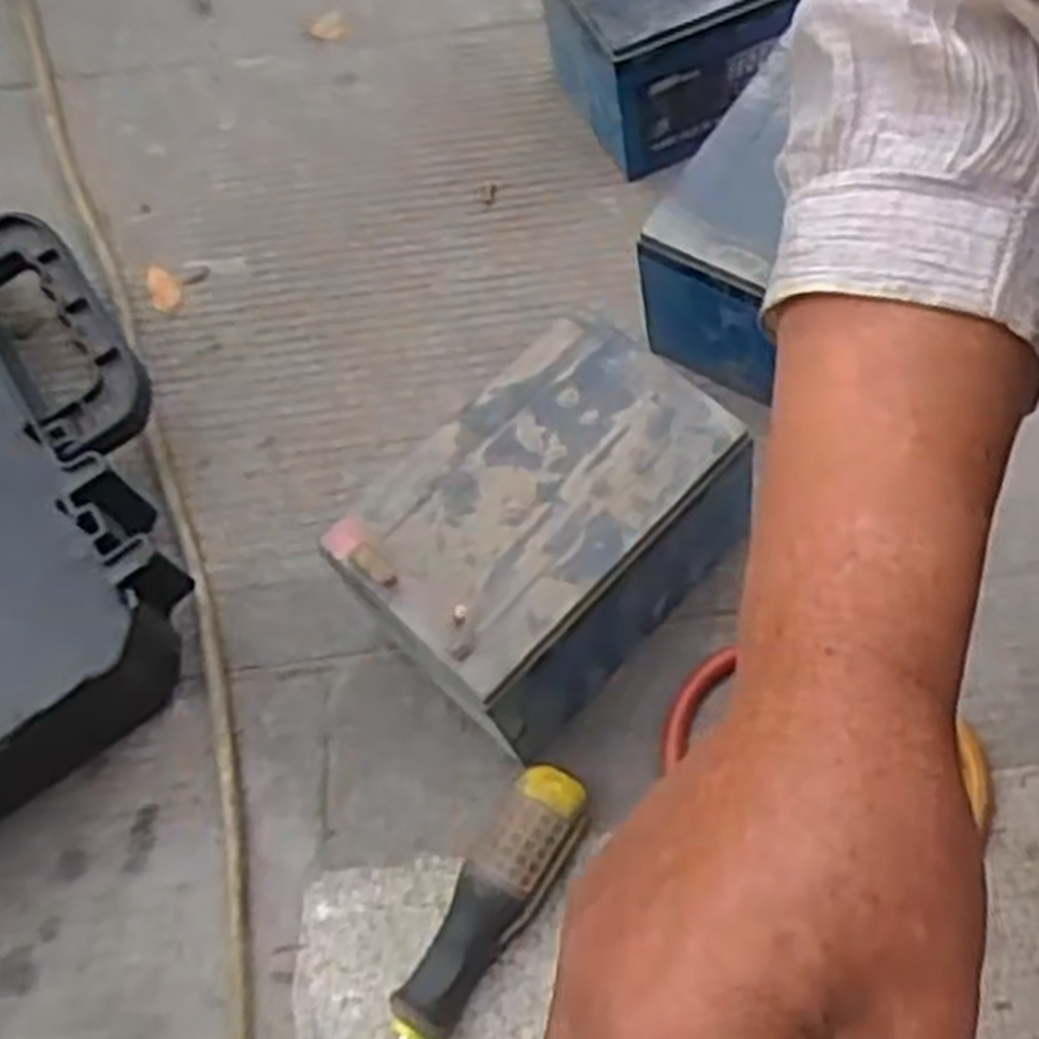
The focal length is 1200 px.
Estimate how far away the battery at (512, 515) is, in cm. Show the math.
Endpoints: (411, 661), (692, 380)
True size ≈ 16.9 cm
Apparent size = √((692 - 411)² + (661 - 380)²) = 397 px
Distance from the camera = focal length × true size / apparent size = 1200 × 16.9 / 397 = 51.1 cm
